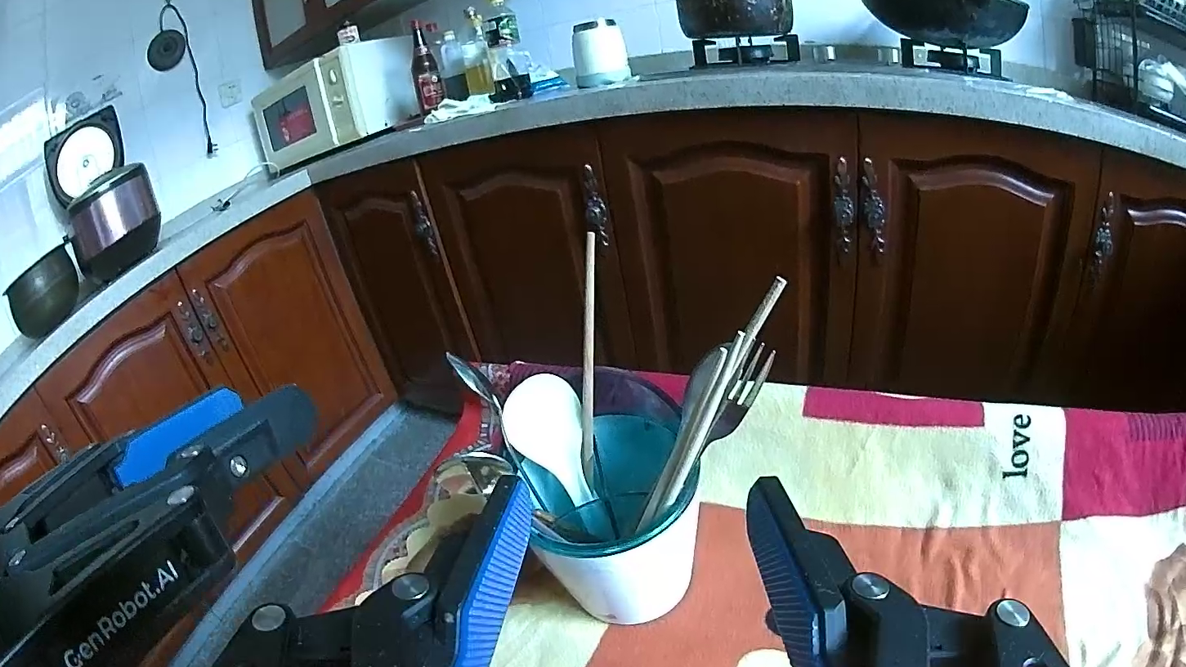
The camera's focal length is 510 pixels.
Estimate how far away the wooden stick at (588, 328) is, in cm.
32.9
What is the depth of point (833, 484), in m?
0.372
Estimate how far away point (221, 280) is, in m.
0.825
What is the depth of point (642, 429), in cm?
32.9
